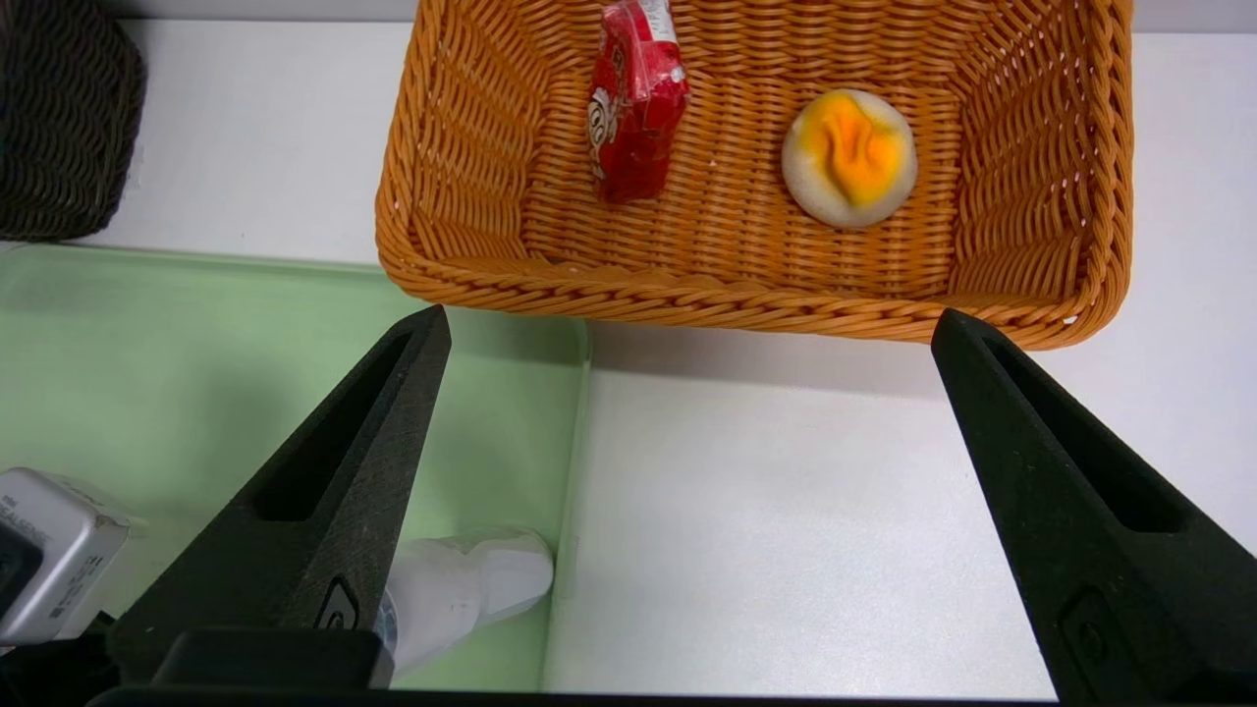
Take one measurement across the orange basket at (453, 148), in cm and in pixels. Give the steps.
Physical span: about 29.5 cm
Opposite edges: (382, 175), (1131, 175)
Span in the image = 1131 - 382 = 749 px
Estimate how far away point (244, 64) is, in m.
0.411
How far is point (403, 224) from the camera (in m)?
0.270
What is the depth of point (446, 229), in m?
0.290
